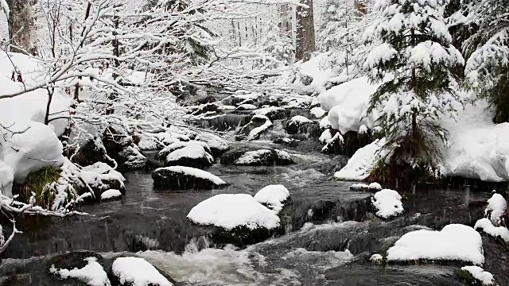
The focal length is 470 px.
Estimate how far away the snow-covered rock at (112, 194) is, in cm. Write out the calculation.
Edges: (100, 196), (121, 193)
Real size: about 41.5 cm
Size in the image = sqrt((121 - 100)^2 + (196 - 193)^2) = 21 px
Distance = focal length * real size / size in the image = 470 * 41.5 / 21 = 928.8 cm
